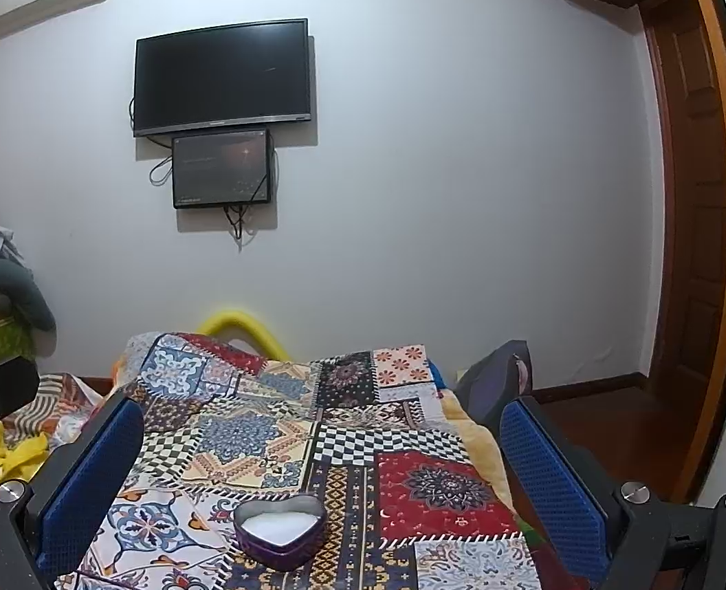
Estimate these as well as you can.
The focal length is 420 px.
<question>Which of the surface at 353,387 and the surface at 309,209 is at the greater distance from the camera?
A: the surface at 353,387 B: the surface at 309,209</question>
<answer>B: the surface at 309,209</answer>
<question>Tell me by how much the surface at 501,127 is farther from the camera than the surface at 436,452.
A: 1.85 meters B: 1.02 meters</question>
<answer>B: 1.02 meters</answer>
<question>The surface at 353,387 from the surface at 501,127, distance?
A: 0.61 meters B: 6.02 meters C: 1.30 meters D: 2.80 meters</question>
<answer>C: 1.30 meters</answer>
